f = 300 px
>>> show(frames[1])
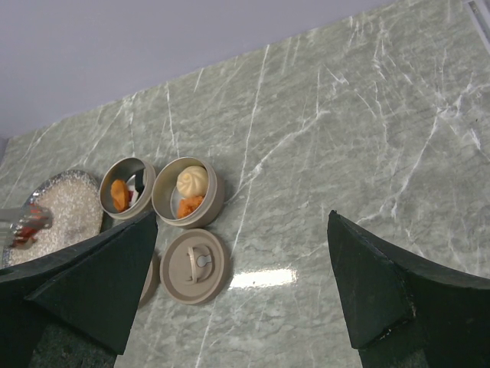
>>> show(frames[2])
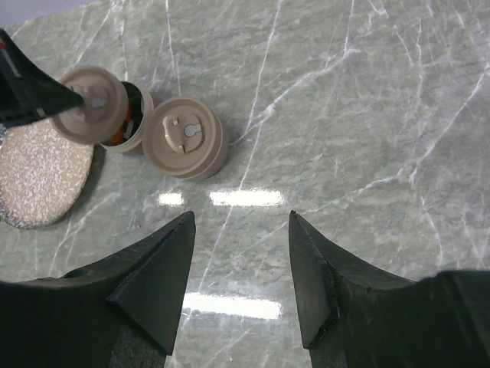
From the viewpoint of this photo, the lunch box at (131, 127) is 18.8 inches away.
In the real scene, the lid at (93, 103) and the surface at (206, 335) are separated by 14.6 inches, point to point.
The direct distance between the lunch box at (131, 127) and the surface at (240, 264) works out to 10.8 inches.
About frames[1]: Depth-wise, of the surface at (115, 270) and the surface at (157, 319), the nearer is the surface at (115, 270).
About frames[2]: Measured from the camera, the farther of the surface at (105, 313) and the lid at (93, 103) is the lid at (93, 103).
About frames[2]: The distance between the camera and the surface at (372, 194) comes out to 15.4 inches.
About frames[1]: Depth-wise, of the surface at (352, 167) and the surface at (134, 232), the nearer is the surface at (134, 232).
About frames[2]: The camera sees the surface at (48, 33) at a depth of 24.8 inches.
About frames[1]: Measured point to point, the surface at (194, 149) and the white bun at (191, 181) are 3.9 inches apart.
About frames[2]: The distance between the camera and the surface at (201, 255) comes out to 17.8 inches.
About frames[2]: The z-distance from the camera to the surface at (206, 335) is 17.0 inches.
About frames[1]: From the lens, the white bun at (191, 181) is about 19.5 inches away.
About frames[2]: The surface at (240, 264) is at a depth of 17.0 inches.
